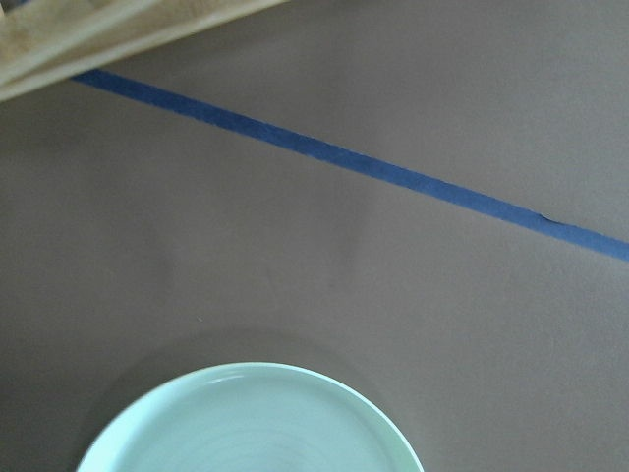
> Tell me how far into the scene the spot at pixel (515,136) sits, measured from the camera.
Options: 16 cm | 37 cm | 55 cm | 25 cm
25 cm
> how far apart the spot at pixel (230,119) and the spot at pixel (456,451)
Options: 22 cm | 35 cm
22 cm
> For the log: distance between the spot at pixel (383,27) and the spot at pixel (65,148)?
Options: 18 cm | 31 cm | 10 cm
18 cm
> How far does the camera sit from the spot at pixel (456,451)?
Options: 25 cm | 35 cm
25 cm
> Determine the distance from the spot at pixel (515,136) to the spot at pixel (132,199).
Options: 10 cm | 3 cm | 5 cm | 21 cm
21 cm
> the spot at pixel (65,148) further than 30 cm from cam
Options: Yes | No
No
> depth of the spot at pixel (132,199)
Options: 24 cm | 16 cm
24 cm
